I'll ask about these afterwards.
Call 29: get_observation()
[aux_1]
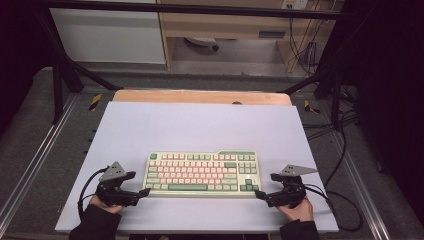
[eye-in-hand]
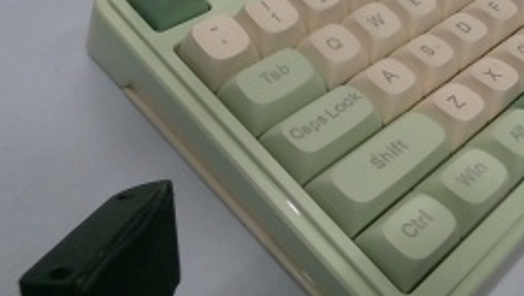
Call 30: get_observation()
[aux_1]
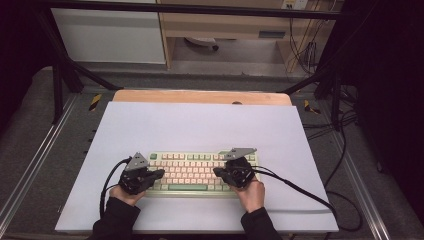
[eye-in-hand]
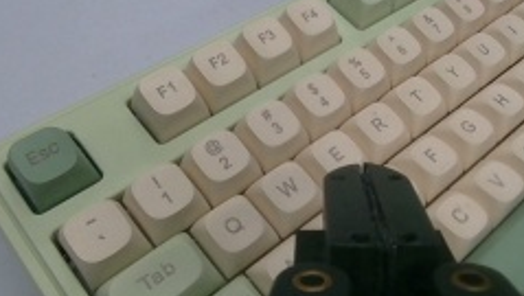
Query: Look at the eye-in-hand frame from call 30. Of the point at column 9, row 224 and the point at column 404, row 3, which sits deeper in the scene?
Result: The point at column 404, row 3 is deeper.
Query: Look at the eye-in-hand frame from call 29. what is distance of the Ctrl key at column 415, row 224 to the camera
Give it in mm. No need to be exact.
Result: It's roughly 113 millimeters from the lens.
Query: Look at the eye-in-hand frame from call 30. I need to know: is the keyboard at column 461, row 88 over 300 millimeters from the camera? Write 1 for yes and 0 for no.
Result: 0
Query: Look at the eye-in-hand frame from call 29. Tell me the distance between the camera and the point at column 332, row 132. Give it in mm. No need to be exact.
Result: Around 127 millimeters.
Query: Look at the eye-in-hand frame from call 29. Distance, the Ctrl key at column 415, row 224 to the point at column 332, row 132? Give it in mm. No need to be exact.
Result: Best guess: 33 millimeters.
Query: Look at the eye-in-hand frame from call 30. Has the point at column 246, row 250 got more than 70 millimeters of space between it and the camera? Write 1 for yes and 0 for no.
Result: 1
